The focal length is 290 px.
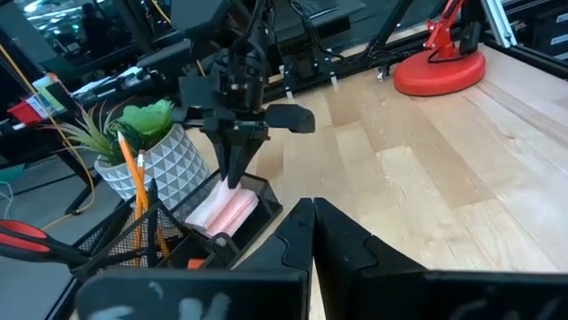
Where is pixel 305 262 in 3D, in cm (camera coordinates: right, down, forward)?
(0.4, 2.1, 6.1)

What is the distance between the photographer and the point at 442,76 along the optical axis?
0.470 m

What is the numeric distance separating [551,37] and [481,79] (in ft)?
0.945

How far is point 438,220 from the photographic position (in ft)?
0.979

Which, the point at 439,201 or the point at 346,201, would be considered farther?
the point at 346,201

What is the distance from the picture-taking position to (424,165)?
365 mm

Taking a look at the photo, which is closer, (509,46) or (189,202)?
(189,202)

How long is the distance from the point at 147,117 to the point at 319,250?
371 mm

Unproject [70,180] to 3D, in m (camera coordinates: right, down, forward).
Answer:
(-2.286, 0.181, 3.009)

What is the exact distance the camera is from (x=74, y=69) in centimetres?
311.3

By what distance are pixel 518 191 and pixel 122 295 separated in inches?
14.37

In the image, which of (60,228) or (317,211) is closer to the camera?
(317,211)

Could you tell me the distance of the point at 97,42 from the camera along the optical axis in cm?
301.6

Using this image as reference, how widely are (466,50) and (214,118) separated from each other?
0.436 metres

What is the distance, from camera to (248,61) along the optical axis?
12.47 inches

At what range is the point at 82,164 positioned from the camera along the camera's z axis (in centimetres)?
260.2

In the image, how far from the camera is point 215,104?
31.6 centimetres

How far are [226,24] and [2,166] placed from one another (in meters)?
4.641

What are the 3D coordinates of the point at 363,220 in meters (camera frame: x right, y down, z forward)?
(0.088, 0.067, 0.330)

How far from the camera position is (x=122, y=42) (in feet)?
9.947

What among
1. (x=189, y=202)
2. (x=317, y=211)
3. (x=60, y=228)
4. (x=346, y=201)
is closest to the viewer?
(x=317, y=211)

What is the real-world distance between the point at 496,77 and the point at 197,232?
0.517 metres

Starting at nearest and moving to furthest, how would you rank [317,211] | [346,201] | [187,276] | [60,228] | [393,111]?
[187,276] < [317,211] < [346,201] < [393,111] < [60,228]
